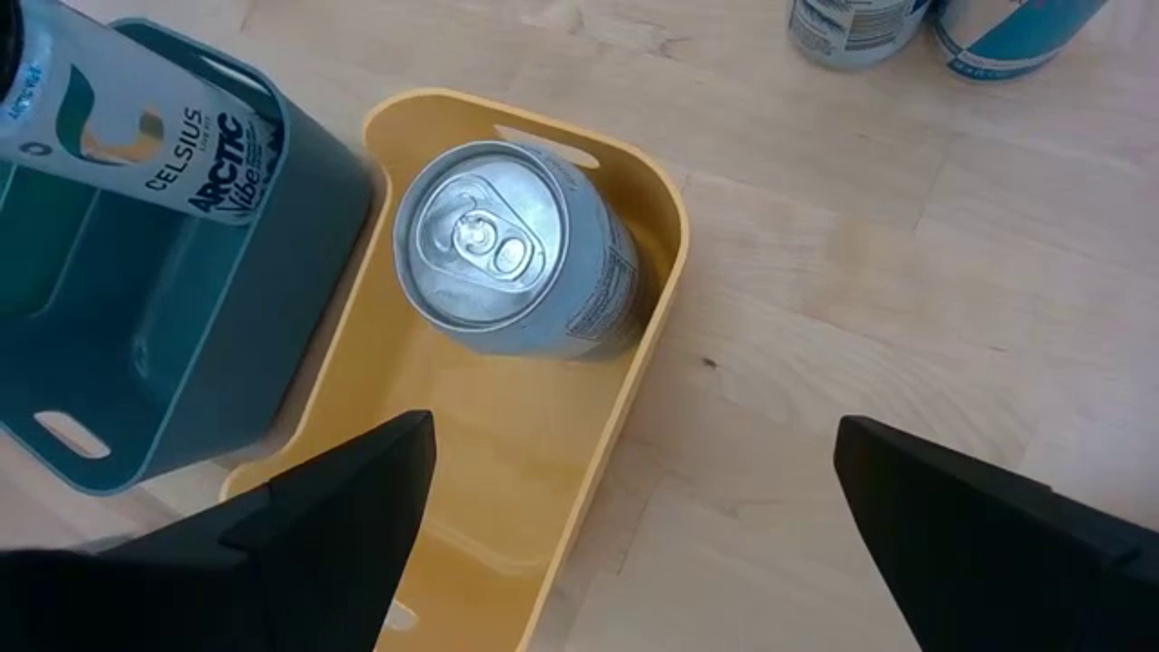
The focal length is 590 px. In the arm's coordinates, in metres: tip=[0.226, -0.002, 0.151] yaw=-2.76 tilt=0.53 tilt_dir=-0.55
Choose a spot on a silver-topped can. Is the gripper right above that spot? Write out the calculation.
Silver-topped can: pixel (513, 249)
Where the gripper would land: (723, 391)
Error right in the picture ≈ -0.045 m
Error up in the picture ≈ 0.043 m
Picture right, in the arm's axes = (cos(yaw), sin(yaw)) = (cos(-2.76), sin(-2.76)) = (-0.928, -0.372)
Picture up, in the arm's axes = (-sin(yaw), cos(yaw)) = (0.372, -0.928)
Move = error right * picture right + error up * picture up = -0.045 * (-0.928, -0.372) + 0.043 * (0.372, -0.928) = (0.058, -0.023) m
Target = tip + move = (0.226, -0.002) + (0.058, -0.023) = (0.284, -0.025) m
Distance to move = sqrt(0.058^2 + (-0.023)^2) = 0.062 m
Lined up (within 0.02 m)? 0.062 >= 0.02, so no
